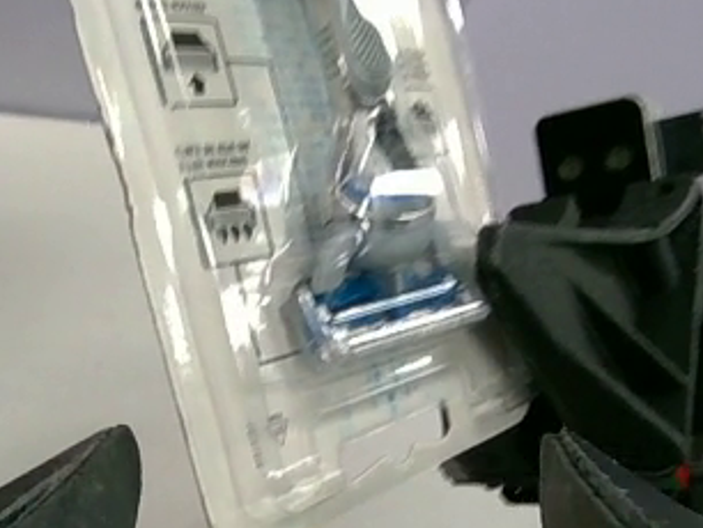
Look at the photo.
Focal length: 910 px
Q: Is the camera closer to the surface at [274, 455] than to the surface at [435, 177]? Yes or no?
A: yes
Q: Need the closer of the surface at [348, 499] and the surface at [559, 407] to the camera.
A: the surface at [348, 499]
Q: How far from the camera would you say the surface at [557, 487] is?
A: about 13.3 cm
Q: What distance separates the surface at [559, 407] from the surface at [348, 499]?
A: about 6.8 cm
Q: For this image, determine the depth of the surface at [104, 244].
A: about 76.0 cm
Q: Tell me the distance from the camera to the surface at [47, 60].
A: about 78.2 cm
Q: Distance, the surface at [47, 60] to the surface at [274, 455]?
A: about 70.0 cm
